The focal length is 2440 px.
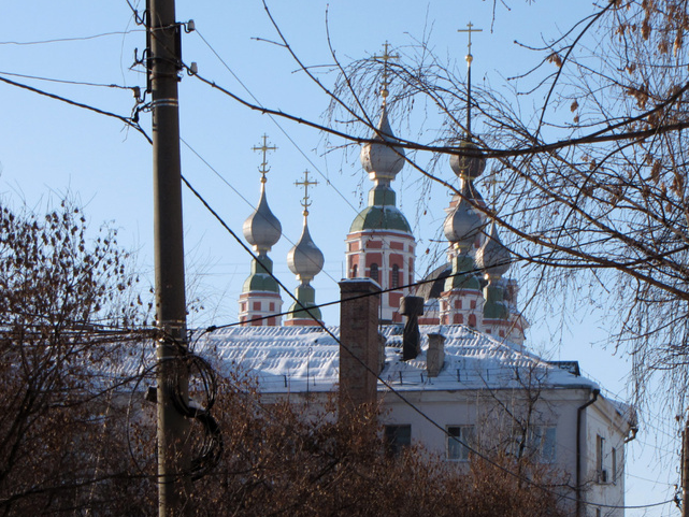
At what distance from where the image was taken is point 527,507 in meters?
36.7

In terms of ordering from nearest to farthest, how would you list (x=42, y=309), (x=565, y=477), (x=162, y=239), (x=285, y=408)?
(x=162, y=239) → (x=42, y=309) → (x=285, y=408) → (x=565, y=477)

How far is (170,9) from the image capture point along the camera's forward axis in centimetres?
1484

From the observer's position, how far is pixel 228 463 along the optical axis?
83.9ft

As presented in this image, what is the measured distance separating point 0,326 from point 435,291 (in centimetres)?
312

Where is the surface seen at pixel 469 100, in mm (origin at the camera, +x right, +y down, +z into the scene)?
(570, -722, 11158)

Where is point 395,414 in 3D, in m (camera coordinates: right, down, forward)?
(1.22, 3.75, 58.69)

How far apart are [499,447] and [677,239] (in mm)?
40704

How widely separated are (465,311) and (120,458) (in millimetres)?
11966

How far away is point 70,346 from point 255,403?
13707mm

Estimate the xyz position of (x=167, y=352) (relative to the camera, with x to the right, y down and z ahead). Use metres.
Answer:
(-1.06, 0.56, 14.56)

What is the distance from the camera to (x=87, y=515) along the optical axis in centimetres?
2297

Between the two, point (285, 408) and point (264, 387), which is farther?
point (264, 387)

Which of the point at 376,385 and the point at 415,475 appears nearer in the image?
the point at 415,475

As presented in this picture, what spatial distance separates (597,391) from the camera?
190 feet

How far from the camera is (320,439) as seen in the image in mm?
30572

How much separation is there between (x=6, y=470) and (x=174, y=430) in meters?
2.18

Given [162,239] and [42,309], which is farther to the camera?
[42,309]

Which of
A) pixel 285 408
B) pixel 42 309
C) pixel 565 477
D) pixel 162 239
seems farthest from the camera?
pixel 565 477

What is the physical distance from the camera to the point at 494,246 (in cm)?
1142

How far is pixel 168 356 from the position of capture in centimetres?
1455

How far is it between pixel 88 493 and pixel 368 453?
7976mm

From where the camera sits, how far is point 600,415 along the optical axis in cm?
6177
